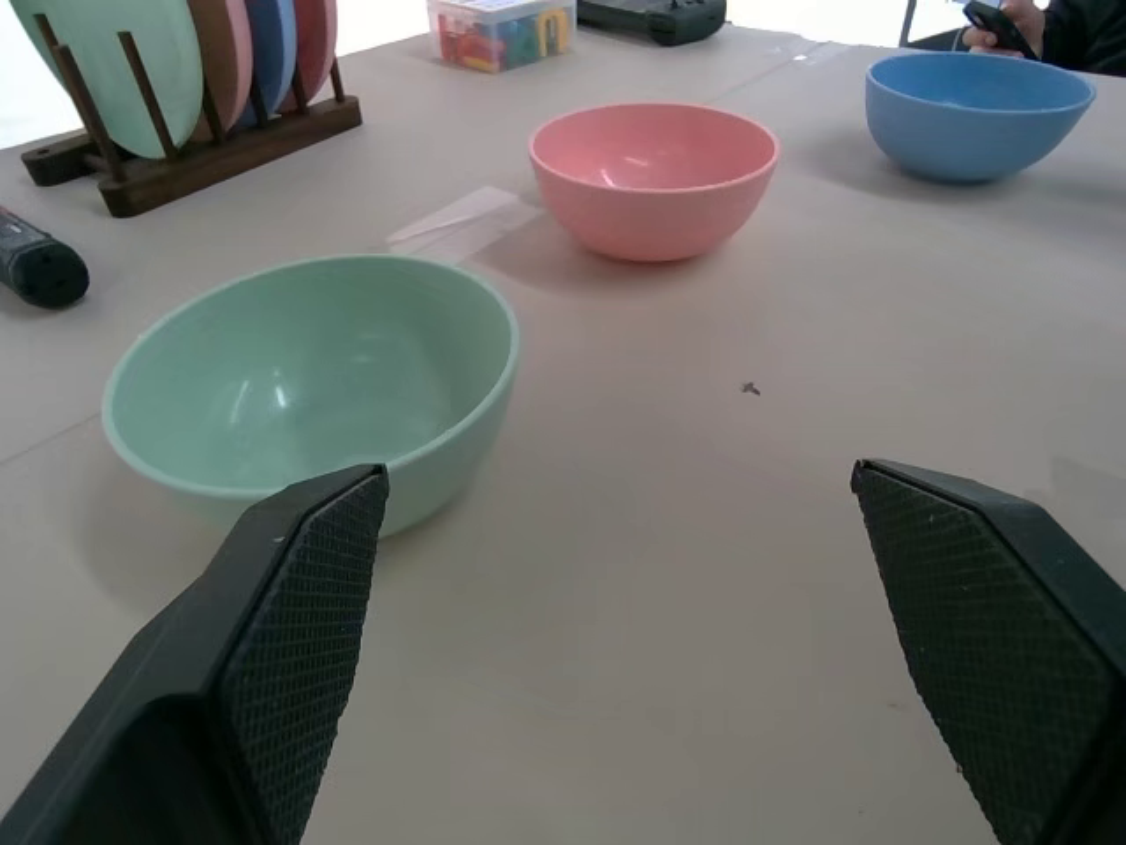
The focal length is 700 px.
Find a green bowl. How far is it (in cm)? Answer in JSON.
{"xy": [308, 386], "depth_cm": 28.4}
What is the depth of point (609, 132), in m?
0.418
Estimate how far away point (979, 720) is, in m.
0.074
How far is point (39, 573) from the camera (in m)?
0.233
